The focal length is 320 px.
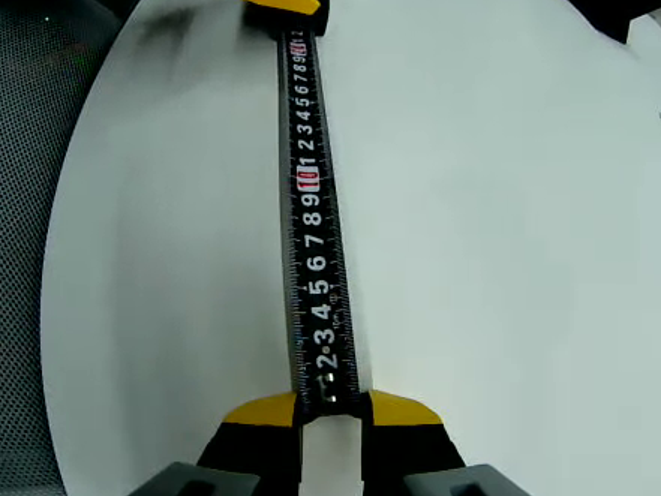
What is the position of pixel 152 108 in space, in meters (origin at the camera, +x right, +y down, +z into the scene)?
(-0.120, -0.092, 0.173)

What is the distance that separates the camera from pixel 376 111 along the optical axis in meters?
0.17

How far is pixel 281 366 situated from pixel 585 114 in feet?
0.90

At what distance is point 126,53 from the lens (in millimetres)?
196

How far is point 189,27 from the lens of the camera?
200 mm

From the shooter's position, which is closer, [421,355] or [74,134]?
[421,355]

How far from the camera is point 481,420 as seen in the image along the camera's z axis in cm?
12.2

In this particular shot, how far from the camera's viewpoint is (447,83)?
17.5cm

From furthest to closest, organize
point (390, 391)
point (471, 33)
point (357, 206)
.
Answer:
point (471, 33) → point (357, 206) → point (390, 391)

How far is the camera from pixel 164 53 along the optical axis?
19.1cm

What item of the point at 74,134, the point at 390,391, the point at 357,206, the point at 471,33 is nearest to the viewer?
the point at 390,391

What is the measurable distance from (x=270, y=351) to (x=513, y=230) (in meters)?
0.14

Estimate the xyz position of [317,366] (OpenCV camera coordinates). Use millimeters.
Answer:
(-5, 43, 110)

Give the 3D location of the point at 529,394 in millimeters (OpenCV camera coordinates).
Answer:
(99, 75, 124)

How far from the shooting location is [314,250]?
12.4cm

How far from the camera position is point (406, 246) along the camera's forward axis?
0.14 metres

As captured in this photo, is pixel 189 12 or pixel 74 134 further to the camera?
pixel 189 12

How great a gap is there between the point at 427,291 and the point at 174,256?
0.12m

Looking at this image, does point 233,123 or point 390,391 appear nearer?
point 390,391

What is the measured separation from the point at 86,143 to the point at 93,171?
0.03 m

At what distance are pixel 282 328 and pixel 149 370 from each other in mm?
72

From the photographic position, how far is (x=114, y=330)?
133 mm

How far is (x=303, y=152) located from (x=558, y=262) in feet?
0.48
